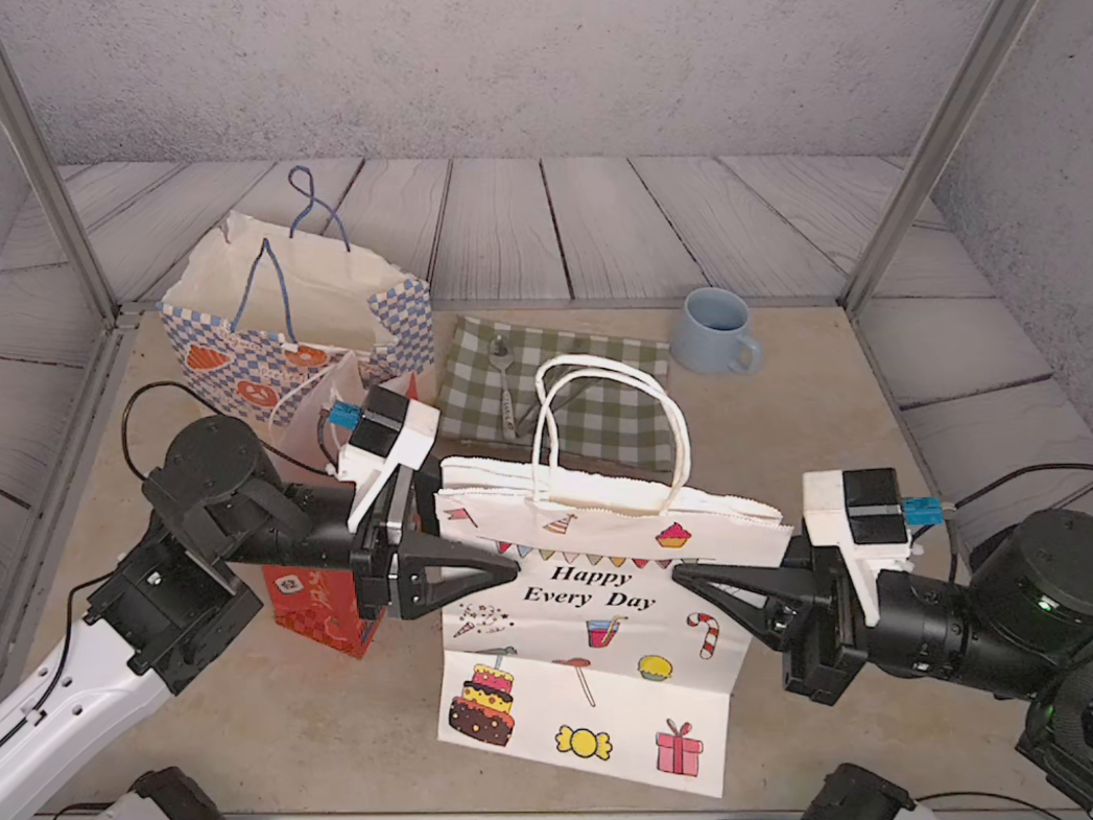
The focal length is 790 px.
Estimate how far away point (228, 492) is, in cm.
45.1
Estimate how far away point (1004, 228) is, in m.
0.95
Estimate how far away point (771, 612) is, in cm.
48.1
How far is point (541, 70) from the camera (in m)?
0.99
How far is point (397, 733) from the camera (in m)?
0.83
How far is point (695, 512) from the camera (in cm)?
45.6
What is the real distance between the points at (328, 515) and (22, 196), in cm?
79.1
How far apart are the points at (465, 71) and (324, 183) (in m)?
0.25
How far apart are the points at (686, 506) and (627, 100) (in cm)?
71.2
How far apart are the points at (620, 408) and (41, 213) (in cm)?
85.2
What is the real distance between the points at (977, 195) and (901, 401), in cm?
31.6
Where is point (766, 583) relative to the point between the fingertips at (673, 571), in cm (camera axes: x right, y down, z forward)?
4.3, -0.3, -3.8
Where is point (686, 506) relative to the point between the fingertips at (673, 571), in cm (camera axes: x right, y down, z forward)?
-0.6, -5.0, -4.3
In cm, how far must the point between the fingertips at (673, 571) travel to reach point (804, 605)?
7.8
